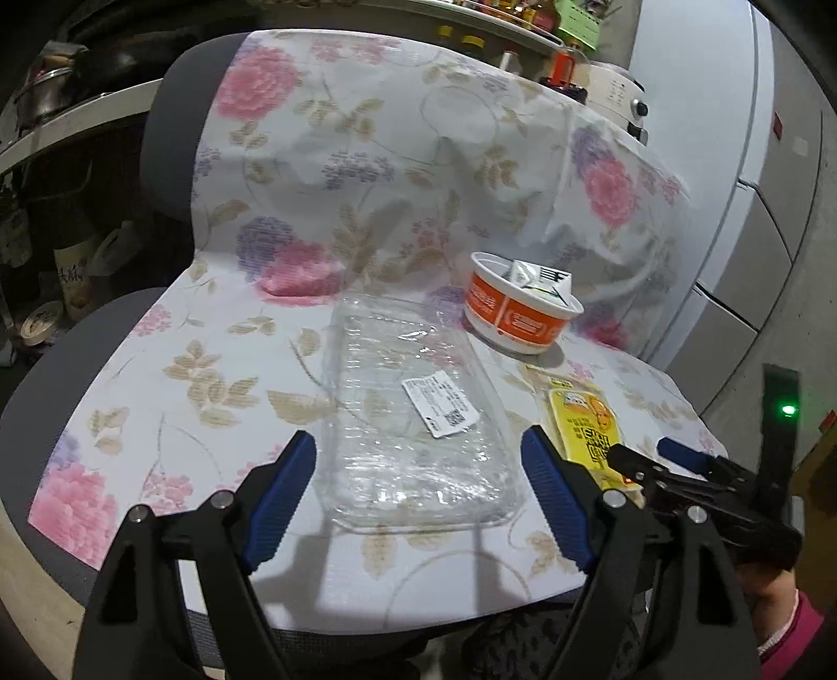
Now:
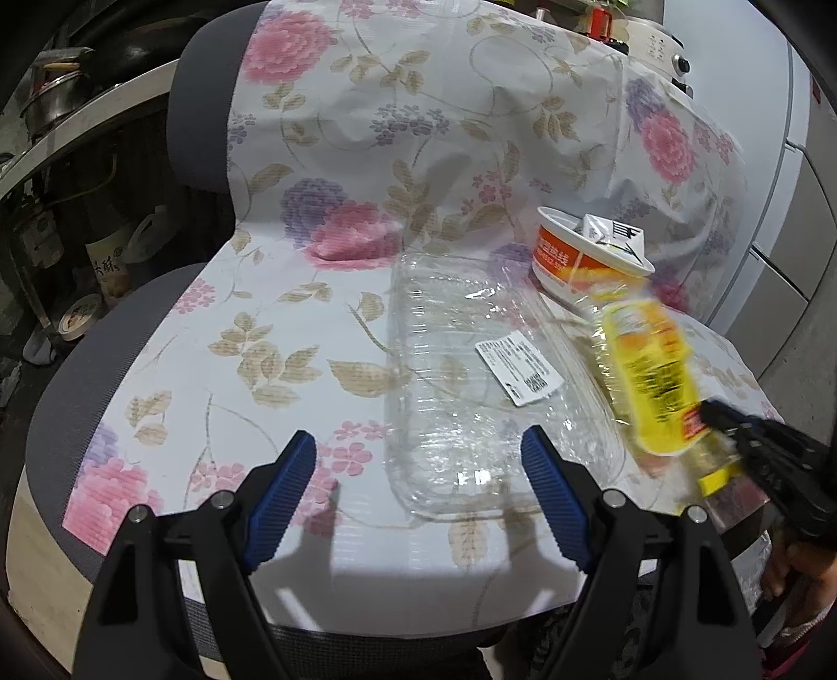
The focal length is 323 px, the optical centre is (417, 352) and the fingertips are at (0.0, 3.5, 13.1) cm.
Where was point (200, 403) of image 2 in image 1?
[153, 421]
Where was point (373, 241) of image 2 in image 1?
[317, 280]
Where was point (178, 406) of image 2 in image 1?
[133, 421]
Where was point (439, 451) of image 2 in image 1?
[362, 472]
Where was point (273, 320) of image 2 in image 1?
[222, 349]
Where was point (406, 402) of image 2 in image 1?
[334, 429]
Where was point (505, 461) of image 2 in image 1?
[419, 485]
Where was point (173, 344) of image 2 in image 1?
[131, 365]
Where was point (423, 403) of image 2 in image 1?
[350, 430]
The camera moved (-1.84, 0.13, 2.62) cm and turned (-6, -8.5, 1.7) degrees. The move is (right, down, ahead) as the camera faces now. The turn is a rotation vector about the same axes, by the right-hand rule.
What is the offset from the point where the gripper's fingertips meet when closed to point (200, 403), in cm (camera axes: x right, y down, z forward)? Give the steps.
In image 1: (153, 421)
Lens distortion: too large to triangulate
Estimated depth ≈ 17.8 cm
Right of the camera ≈ -14.5 cm
Down from the camera ≈ 3.4 cm
Offset = (right, down, depth) − fingertips = (-14.5, 3.4, 17.8) − (0.0, 3.5, 13.1) = (-14.5, -0.1, 4.7) cm
Between the fingers? no
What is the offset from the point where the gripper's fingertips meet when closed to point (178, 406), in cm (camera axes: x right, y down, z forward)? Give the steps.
In image 1: (133, 421)
Lens distortion: too large to triangulate
Estimated depth ≈ 17.2 cm
Right of the camera ≈ -16.2 cm
Down from the camera ≈ 3.6 cm
Offset = (right, down, depth) − fingertips = (-16.2, 3.6, 17.2) − (0.0, 3.5, 13.1) = (-16.2, 0.1, 4.1) cm
Between the fingers? no
